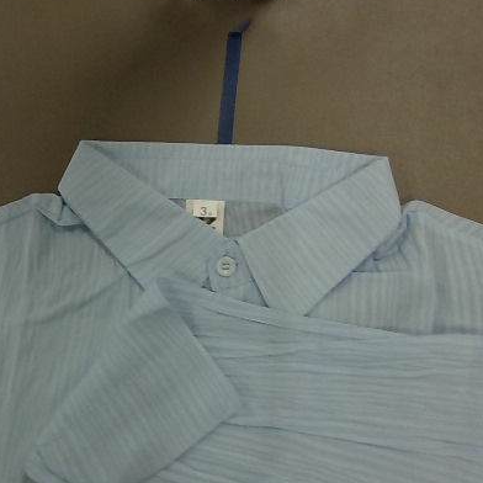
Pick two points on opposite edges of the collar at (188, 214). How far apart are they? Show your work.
Real size: about 20.3 cm
Edges: (64, 199), (385, 240)
Size in the image = sqrt((385 - 64)^2 + (240 - 199)^2) = 324 px
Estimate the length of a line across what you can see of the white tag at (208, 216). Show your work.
Real size: about 2.0 cm
Edges: (193, 215), (223, 217)
Size in the image = sqrt((223 - 193)^2 + (217 - 215)^2) = 30 px
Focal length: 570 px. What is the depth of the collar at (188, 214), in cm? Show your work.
Distance = focal length * real size / size in the image = 570 * 20.3 / 324 = 35.7 cm
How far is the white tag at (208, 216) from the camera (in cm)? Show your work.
Distance = focal length * real size / size in the image = 570 * 2.0 / 30 = 38.0 cm
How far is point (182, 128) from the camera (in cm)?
38.6
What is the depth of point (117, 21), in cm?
41.5
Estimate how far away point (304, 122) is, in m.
0.378
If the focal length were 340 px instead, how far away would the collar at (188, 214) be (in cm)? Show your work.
Distance = focal length * real size / size in the image = 340 * 20.3 / 324 = 21.3 cm
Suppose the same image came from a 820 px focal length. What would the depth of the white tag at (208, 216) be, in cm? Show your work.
Distance = focal length * real size / size in the image = 820 * 2.0 / 30 = 54.7 cm
